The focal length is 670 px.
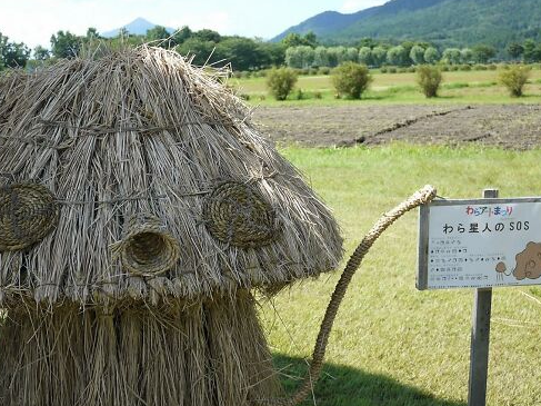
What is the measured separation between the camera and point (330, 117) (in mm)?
29639

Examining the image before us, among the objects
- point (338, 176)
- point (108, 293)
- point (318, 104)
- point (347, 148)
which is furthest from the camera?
point (318, 104)

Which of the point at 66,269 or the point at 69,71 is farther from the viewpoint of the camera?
the point at 69,71

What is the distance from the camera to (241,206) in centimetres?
282

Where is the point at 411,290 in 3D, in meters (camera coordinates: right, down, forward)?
(1.55, 0.97, 7.33)

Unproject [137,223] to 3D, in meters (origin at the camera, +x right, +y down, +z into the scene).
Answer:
(-0.52, 0.08, 2.59)

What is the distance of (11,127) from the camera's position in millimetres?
3011

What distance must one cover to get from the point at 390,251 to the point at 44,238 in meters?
6.67

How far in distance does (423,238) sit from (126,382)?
167 cm

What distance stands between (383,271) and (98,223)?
5.71 meters

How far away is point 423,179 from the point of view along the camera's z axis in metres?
13.9

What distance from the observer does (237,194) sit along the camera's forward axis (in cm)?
284

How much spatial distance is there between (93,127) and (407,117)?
2612cm

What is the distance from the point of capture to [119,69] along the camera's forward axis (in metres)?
3.09

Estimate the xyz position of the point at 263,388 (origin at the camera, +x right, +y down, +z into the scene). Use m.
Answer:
(-0.04, 0.99, 3.55)

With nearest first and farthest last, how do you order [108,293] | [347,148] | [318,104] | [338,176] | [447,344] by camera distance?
1. [108,293]
2. [447,344]
3. [338,176]
4. [347,148]
5. [318,104]

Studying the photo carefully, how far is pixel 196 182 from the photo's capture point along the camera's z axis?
113 inches

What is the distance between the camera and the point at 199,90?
3218 mm

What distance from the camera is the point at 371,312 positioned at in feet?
21.8

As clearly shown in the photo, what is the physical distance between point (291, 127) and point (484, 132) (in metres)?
7.17

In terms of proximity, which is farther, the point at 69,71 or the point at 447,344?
the point at 447,344

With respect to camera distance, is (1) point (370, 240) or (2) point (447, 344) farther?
(2) point (447, 344)

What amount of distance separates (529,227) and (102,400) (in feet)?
7.76
